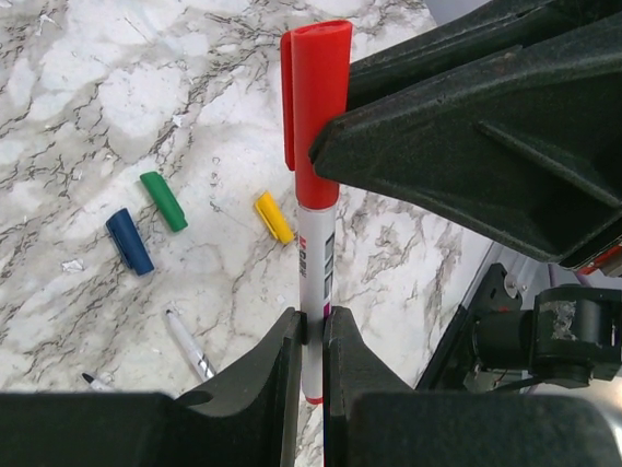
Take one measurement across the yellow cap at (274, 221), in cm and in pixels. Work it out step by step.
Actual size ~ 4.1 cm
Edge pixels: (260, 197), (287, 243)
Size in the image = sqrt((287 - 260)**2 + (243 - 197)**2) = 53 px
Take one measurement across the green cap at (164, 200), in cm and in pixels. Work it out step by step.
Actual size ~ 4.2 cm
Edge pixels: (147, 172), (182, 229)
Size in the image = sqrt((182 - 147)**2 + (229 - 172)**2) = 67 px
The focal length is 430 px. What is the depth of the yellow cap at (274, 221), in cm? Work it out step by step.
Depth = focal length * actual size / size in the image = 430 * 4.1 / 53 = 33.3 cm
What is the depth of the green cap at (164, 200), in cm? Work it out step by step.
Depth = focal length * actual size / size in the image = 430 * 4.2 / 67 = 27.0 cm
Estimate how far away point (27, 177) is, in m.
0.240
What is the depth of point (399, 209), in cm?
43.3
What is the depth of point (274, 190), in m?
0.343
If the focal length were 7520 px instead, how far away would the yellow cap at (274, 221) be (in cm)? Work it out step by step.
Depth = focal length * actual size / size in the image = 7520 * 4.1 / 53 = 581.7 cm
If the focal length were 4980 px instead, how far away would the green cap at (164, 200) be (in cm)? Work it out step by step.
Depth = focal length * actual size / size in the image = 4980 * 4.2 / 67 = 312.2 cm
